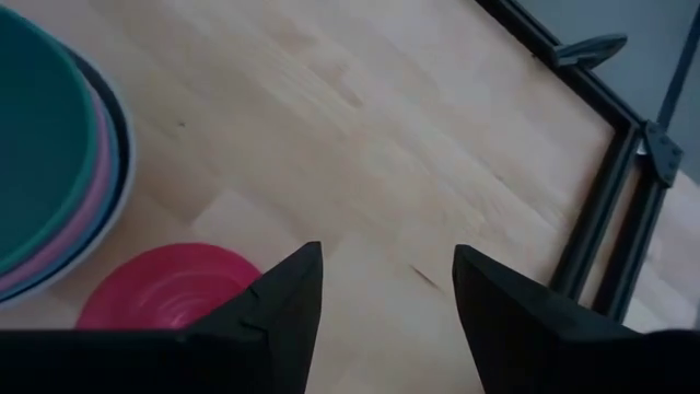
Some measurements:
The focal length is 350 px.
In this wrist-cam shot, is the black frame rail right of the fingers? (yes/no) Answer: yes
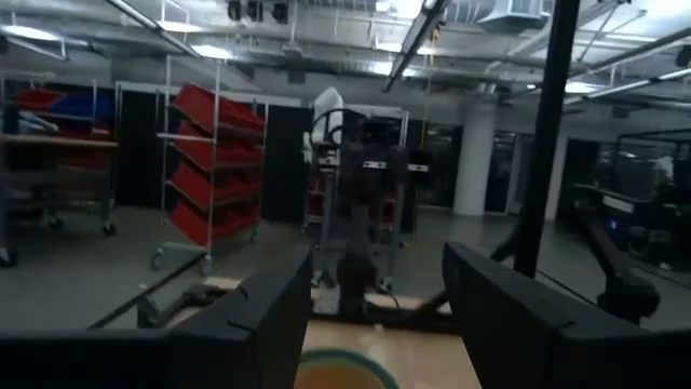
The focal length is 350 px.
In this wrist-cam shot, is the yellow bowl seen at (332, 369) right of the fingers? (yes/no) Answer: no
